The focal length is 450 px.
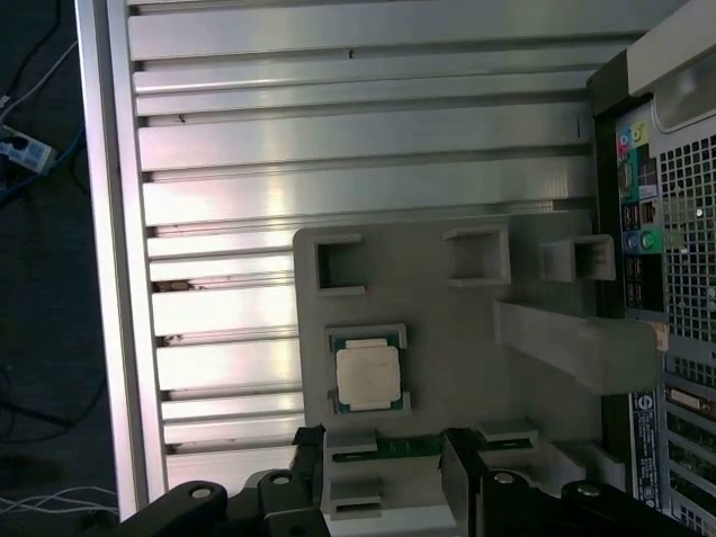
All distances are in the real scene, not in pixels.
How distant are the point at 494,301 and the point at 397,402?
100mm

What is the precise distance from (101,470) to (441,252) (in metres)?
1.20

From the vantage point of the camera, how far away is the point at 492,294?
320 millimetres

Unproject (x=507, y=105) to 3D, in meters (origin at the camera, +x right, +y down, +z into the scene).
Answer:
(0.109, -0.119, 0.325)

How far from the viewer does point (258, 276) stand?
1.057ft

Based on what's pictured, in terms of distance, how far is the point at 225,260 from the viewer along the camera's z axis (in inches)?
12.63

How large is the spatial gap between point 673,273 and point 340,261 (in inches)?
8.19

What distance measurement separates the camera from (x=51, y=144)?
109.5 centimetres

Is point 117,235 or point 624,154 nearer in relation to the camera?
point 624,154

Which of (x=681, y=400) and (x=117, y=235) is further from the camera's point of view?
(x=117, y=235)

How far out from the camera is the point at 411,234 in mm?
316

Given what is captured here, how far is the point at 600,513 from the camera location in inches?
3.66

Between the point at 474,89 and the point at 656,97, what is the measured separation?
4.51 inches

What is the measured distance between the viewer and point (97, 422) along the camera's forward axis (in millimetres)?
1115

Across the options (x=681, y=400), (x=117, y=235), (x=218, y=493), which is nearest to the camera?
(x=218, y=493)

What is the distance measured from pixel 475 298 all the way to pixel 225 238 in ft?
0.61

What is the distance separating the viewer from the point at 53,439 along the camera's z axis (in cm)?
111.8

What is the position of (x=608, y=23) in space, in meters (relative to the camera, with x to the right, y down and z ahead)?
(0.183, -0.179, 0.324)

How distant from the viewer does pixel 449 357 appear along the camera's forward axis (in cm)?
31.9

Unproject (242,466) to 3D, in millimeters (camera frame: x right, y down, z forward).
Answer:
(-85, 145, 323)

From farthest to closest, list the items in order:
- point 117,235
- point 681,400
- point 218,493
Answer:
point 117,235 → point 681,400 → point 218,493

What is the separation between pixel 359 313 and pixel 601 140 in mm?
208
